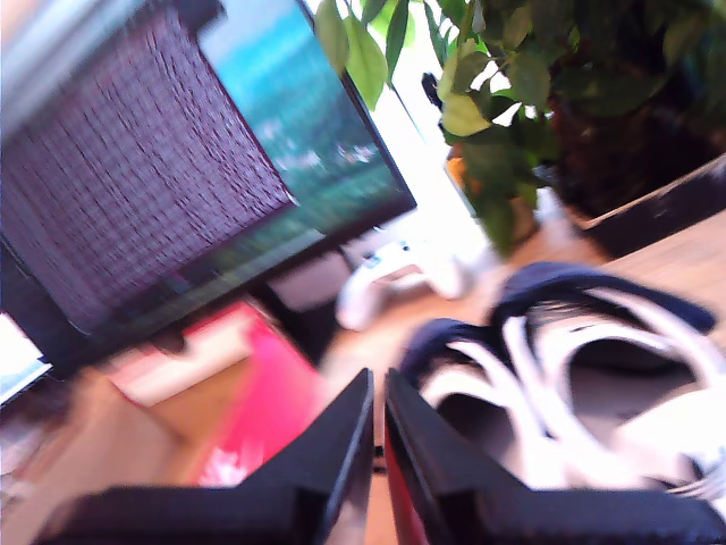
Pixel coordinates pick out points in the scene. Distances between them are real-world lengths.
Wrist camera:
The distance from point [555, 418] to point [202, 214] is 402 mm.
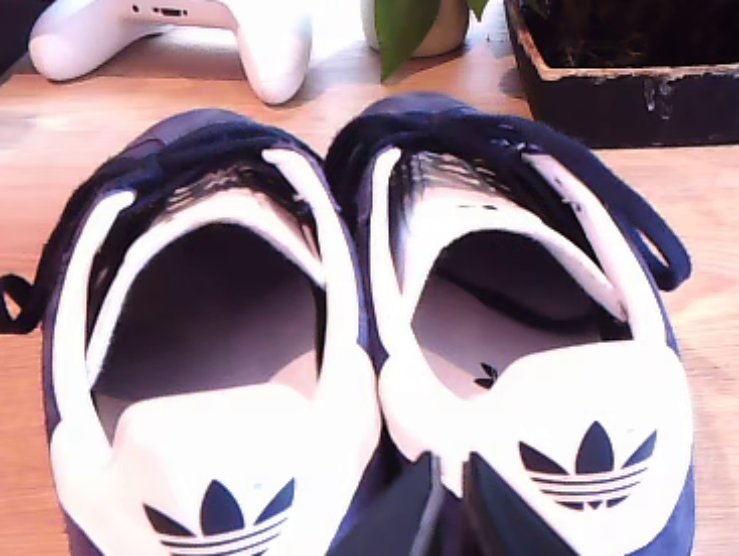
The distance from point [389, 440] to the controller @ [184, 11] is 366 mm.
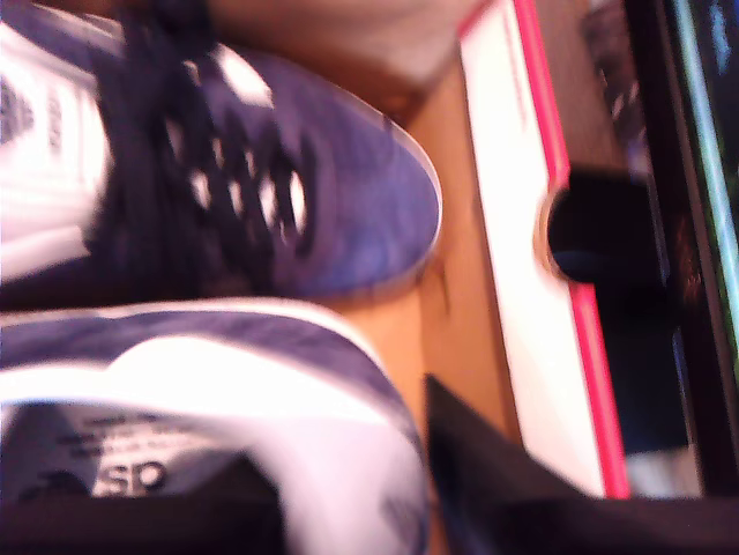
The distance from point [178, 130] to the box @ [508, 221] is 127 mm.
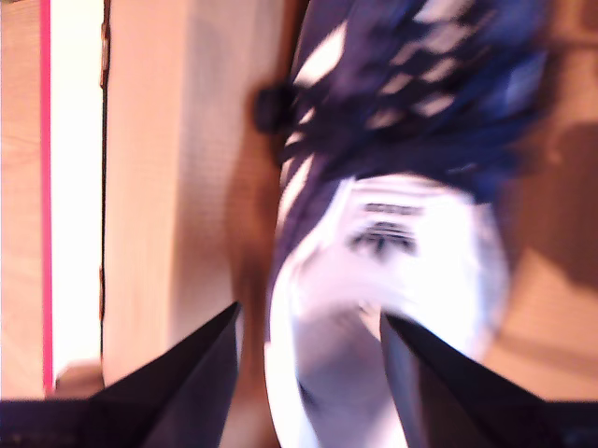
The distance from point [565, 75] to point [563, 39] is 16 mm.
